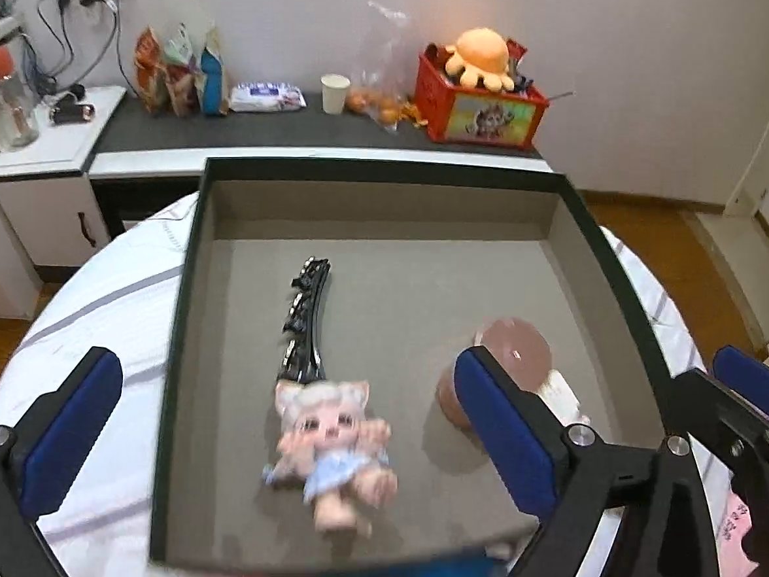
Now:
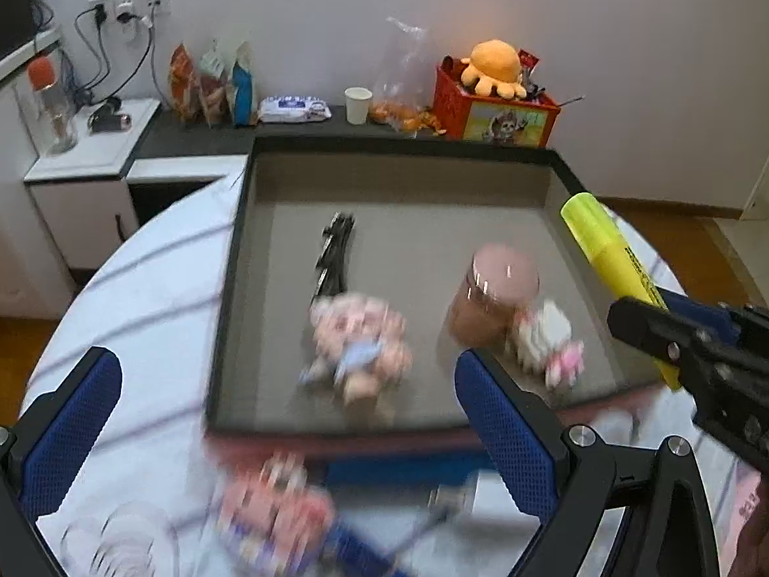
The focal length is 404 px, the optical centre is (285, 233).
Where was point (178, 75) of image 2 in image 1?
[143, 62]
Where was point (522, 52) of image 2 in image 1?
[509, 42]
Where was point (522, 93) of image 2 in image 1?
[509, 85]
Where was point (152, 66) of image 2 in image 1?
[117, 51]
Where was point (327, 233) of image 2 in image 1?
[297, 286]
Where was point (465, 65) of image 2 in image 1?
[450, 54]
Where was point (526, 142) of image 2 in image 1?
[512, 136]
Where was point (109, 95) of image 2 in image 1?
[73, 82]
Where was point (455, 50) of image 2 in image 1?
[439, 37]
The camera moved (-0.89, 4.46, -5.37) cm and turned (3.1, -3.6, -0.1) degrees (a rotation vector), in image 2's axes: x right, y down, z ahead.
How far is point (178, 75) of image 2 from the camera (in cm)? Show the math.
Match in image 1: (143, 62)
Lens distortion: too large to triangulate
Depth ≈ 100.7 cm
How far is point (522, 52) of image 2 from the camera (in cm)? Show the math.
Match in image 1: (509, 42)
Lens distortion: too large to triangulate
Depth ≈ 99.0 cm
